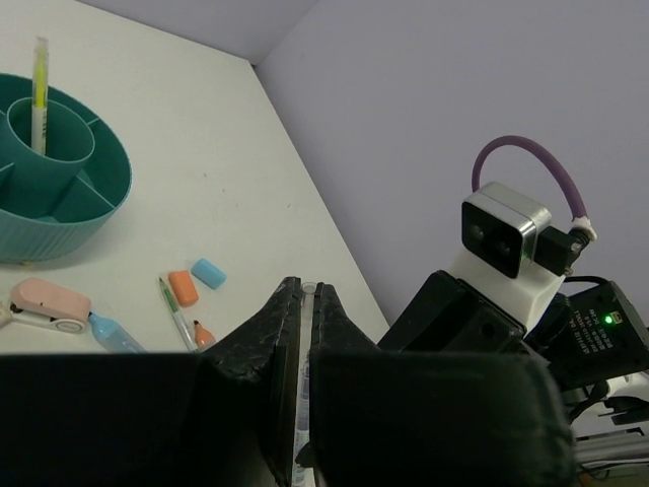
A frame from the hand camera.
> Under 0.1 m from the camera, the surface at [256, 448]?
yep
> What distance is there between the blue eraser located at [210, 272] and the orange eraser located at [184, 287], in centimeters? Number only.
4.6
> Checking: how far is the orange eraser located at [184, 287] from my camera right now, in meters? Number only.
0.464
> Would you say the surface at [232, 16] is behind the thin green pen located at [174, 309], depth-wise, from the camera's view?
yep
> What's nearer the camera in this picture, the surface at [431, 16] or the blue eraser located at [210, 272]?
blue eraser located at [210, 272]
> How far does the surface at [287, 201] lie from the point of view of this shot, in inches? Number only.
29.2
